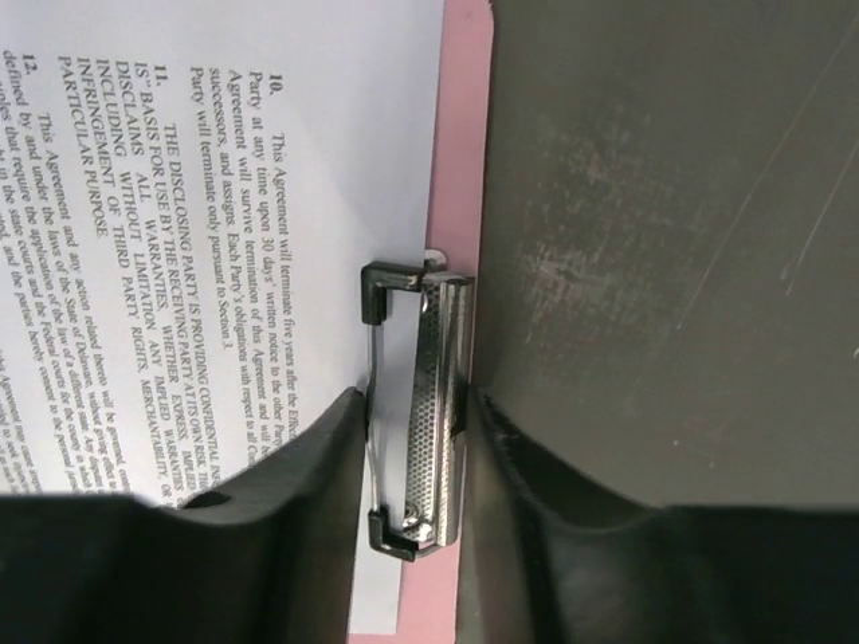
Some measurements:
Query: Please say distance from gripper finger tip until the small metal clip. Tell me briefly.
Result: Roughly 0.6 inches.
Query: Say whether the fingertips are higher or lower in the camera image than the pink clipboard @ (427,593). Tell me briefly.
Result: The fingertips are higher in the camera image.
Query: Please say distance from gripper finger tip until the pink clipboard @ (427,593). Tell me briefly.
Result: Roughly 3.2 inches.
